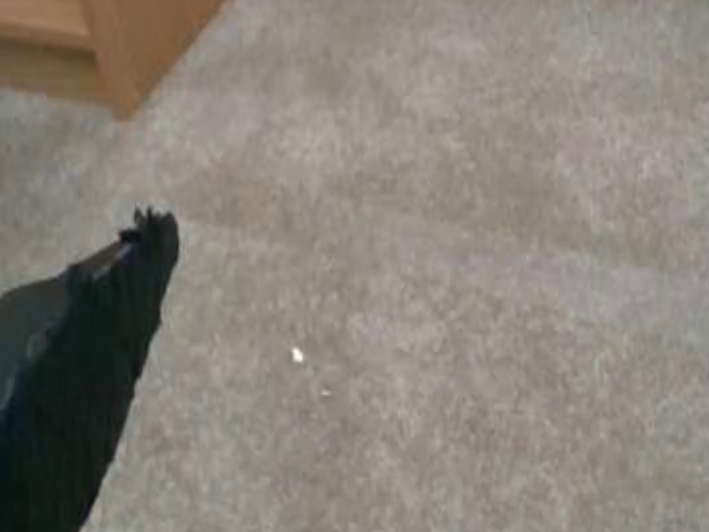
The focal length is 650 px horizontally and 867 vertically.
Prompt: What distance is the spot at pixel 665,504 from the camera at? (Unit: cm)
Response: 35.0 centimeters

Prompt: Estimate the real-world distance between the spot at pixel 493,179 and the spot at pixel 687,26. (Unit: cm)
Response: 27.0 centimeters

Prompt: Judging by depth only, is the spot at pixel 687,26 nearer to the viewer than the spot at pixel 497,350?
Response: No

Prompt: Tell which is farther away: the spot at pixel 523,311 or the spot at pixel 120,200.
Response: The spot at pixel 120,200

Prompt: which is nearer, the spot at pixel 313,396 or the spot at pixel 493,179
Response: The spot at pixel 313,396

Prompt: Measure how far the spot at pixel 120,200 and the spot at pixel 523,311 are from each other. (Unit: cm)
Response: 34.1 centimeters

